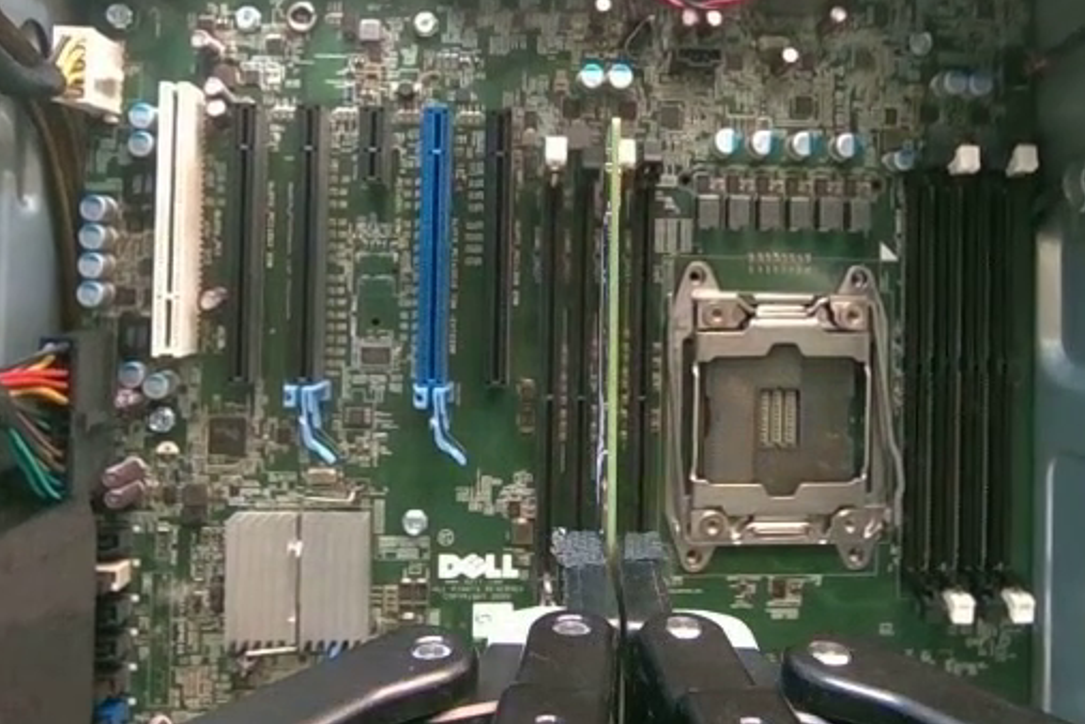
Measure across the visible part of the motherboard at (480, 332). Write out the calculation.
Real span ≈ 29.2 cm
Endpoints: (119, 341), (994, 321)
Span in pixels = √((994 - 119)² + (341 - 321)²) = 875 px
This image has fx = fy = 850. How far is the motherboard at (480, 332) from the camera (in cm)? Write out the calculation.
Distance from the camera = focal length · real span / span in pixels = 850 · 29.2 / 875 = 28.4 cm
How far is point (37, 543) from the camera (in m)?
0.22
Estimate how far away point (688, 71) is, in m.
0.29
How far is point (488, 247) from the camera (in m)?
0.28
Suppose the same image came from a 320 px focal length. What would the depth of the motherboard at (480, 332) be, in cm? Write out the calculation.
Distance from the camera = focal length · real span / span in pixels = 320 · 29.2 / 875 = 10.7 cm
